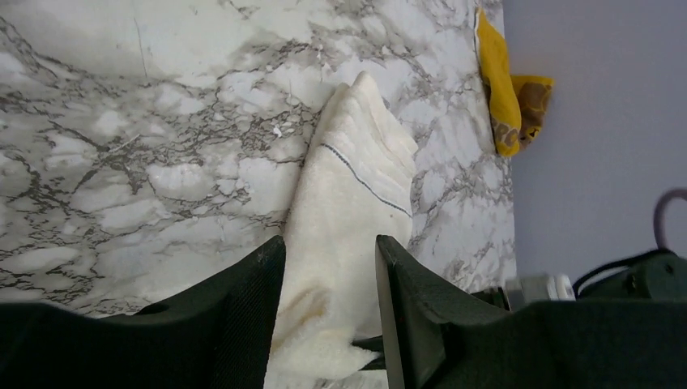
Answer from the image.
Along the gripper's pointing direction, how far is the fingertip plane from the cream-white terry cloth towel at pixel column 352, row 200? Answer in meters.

0.116 m

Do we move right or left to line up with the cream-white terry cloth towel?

right

